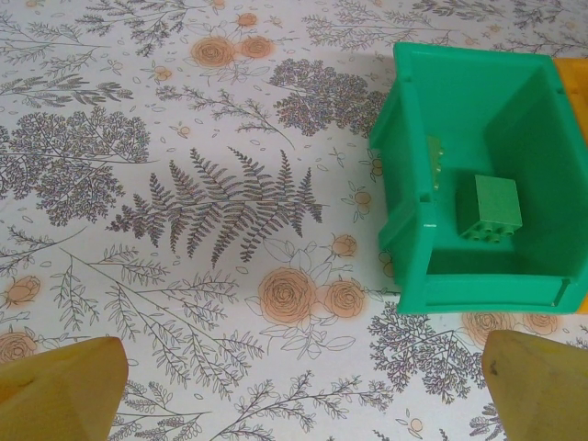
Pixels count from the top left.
The depth of the spot at x=555, y=293 is 9.1 inches.
With the green lego near x=498, y=206 set to zero depth, the spot at x=477, y=119 sits at 1.8 inches.
Taking depth into account, the green lego near x=498, y=206 and the spot at x=238, y=413 are 8.9 inches apart.
By my estimate, the spot at x=171, y=150 is 11.4 inches from the camera.
The spot at x=487, y=104 lies at roughly 11.4 inches from the camera.
In the real scene, the spot at x=147, y=67 and the spot at x=477, y=119 are separated by 11.6 inches, point to point.
Between the spot at x=238, y=413 and the spot at x=443, y=315, the nearer to the camera turns out to be the spot at x=238, y=413.
